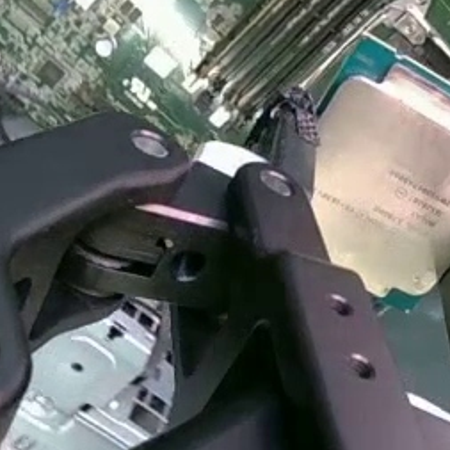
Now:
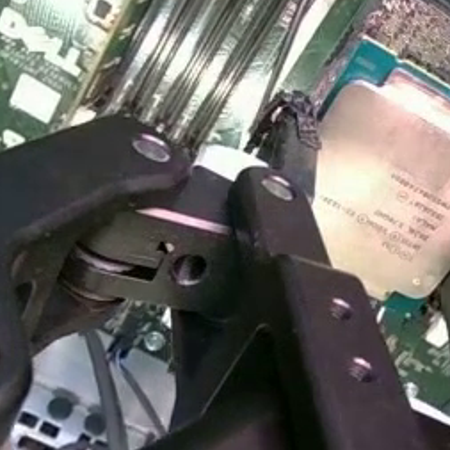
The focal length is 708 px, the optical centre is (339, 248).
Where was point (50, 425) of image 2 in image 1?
hidden
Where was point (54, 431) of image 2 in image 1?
hidden
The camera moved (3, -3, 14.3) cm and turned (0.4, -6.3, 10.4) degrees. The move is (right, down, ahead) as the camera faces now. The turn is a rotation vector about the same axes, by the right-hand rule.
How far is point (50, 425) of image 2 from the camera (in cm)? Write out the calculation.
Same point in image 1: hidden, so can't triangulate
Estimated depth: about 30.4 cm
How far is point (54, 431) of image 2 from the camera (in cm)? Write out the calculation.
Same point in image 1: hidden, so can't triangulate
Estimated depth: about 30.4 cm
